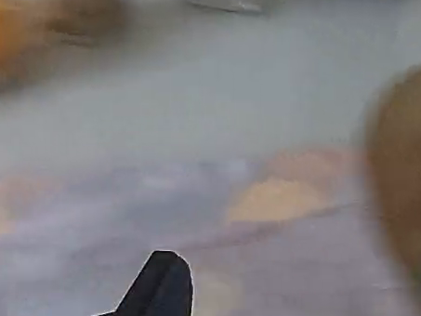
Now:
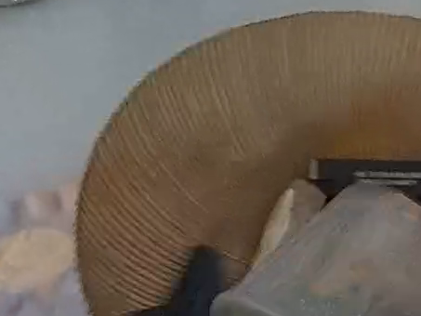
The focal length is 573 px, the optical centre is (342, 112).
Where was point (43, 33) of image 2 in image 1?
[273, 39]
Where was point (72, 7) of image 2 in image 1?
[296, 23]
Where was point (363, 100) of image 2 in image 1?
out of view
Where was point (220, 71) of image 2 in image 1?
out of view
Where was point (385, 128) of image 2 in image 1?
out of view
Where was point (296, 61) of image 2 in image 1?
out of view
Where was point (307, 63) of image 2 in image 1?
out of view
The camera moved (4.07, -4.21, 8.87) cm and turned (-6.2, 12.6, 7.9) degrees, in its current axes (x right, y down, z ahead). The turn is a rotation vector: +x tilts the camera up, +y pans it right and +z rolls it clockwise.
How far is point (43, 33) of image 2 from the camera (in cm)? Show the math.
In image 1: (273, 39)
Lens distortion: too large to triangulate
Depth by eye ≈ 37.8 cm
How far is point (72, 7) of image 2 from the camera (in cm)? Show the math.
In image 1: (296, 23)
Lens distortion: too large to triangulate
Depth by eye ≈ 41.0 cm
